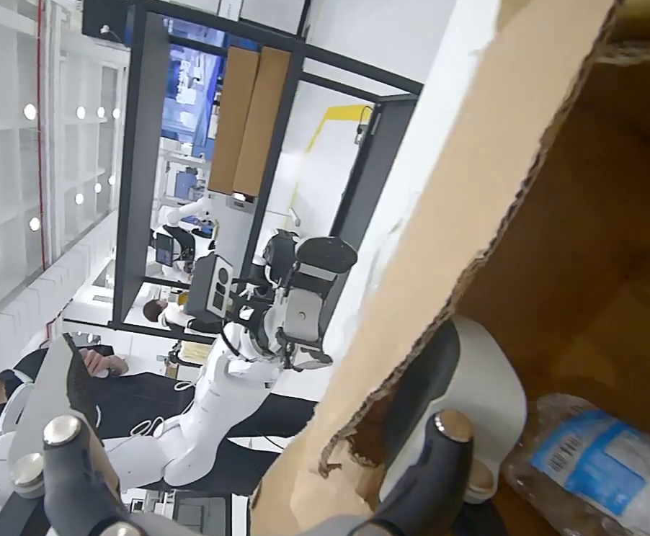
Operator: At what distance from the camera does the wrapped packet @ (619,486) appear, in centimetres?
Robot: Around 16.7 cm
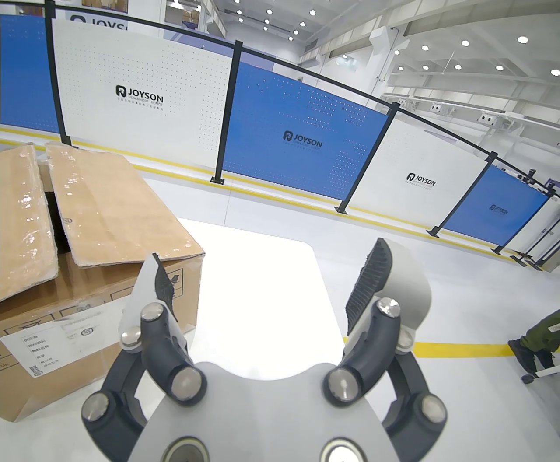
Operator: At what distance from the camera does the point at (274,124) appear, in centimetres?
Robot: Around 191.9 cm
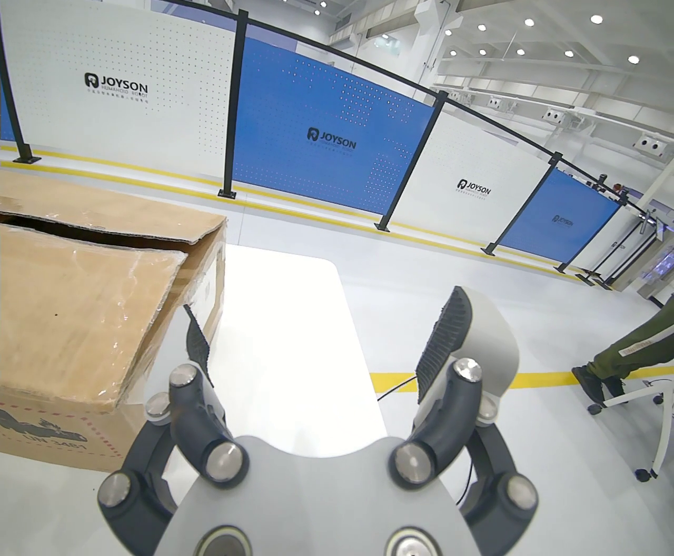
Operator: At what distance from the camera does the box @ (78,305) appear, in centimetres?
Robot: Around 16.4 cm
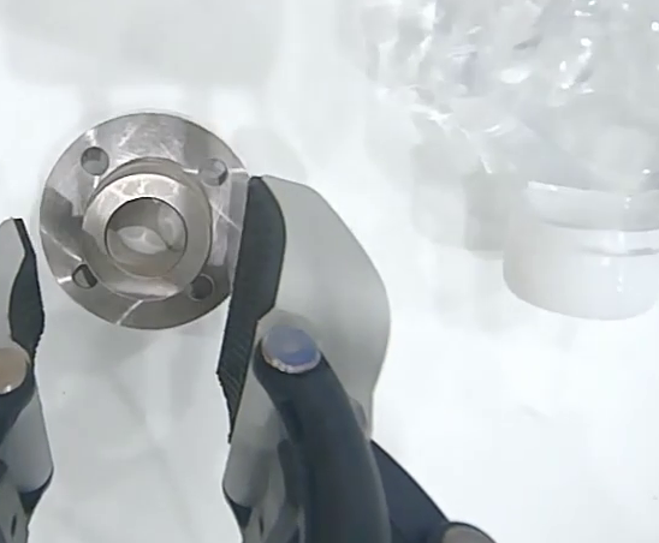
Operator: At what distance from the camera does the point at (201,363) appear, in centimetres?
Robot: Around 17.0 cm
